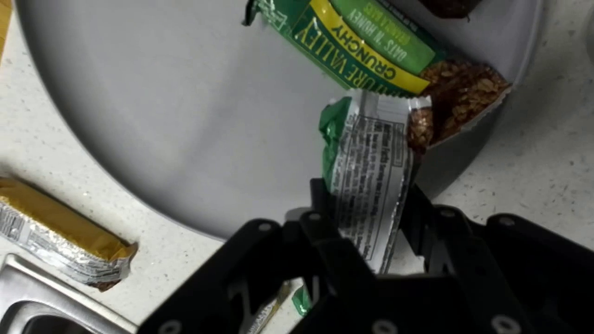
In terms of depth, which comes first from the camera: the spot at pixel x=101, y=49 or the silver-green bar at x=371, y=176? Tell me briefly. The silver-green bar at x=371, y=176, it seems.
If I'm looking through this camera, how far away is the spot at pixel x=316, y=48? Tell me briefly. About 15.5 cm.
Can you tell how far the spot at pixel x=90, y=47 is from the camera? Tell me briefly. About 19.9 cm from the camera.
